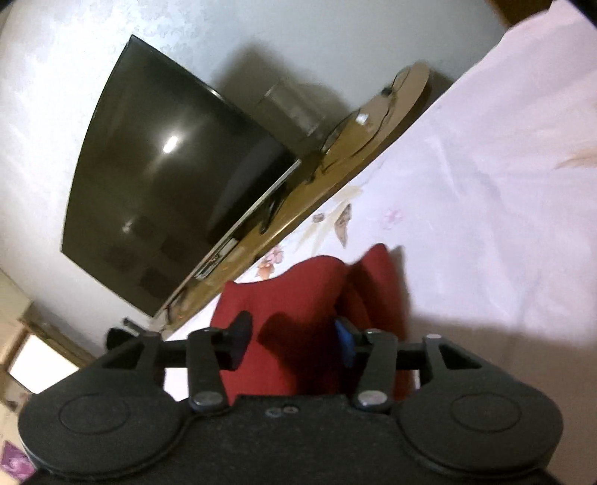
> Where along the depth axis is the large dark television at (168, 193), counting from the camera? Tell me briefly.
902mm or so.
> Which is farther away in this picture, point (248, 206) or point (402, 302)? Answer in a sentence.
I think point (248, 206).
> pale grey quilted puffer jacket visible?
no
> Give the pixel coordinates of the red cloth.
(309, 299)
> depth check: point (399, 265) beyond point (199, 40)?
no
